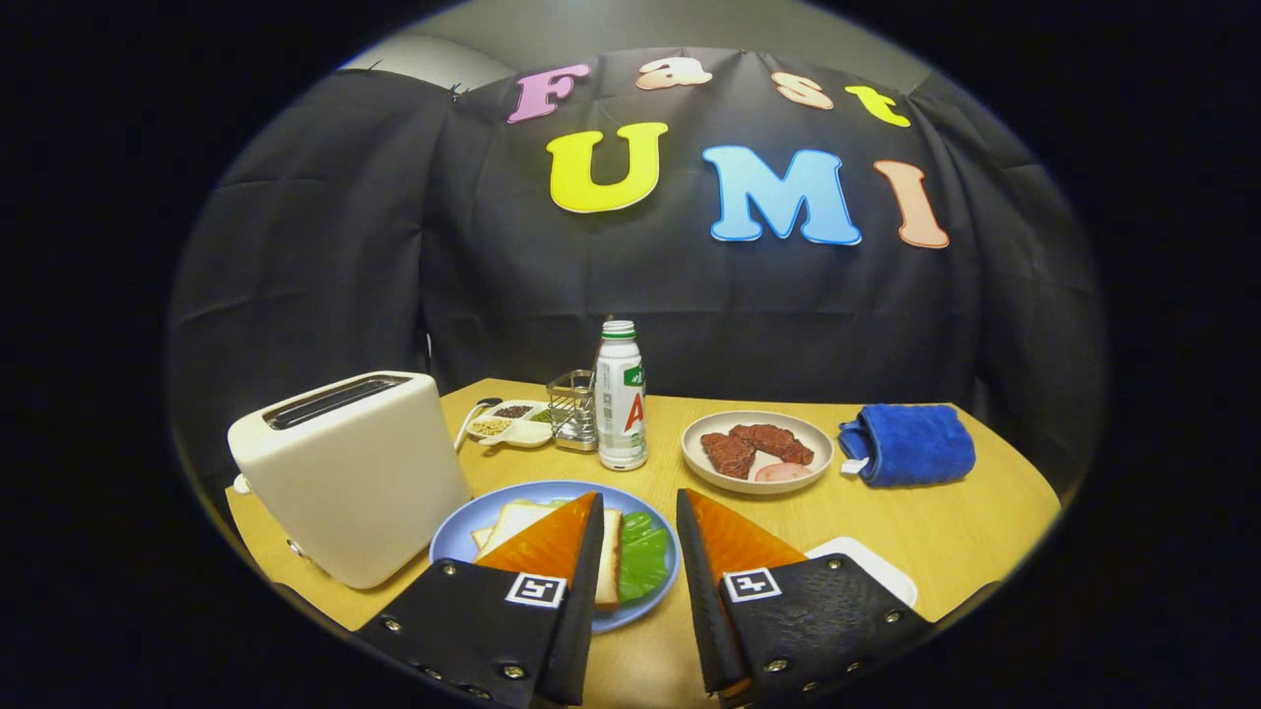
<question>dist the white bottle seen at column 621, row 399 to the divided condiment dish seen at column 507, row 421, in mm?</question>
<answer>246 mm.</answer>
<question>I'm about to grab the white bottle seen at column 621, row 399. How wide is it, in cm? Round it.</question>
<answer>6 cm.</answer>
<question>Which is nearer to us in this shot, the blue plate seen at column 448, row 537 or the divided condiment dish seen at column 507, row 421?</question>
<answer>The blue plate.</answer>
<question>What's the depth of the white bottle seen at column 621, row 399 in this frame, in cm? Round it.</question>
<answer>38 cm.</answer>
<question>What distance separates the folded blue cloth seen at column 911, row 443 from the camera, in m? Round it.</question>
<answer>0.28 m.</answer>
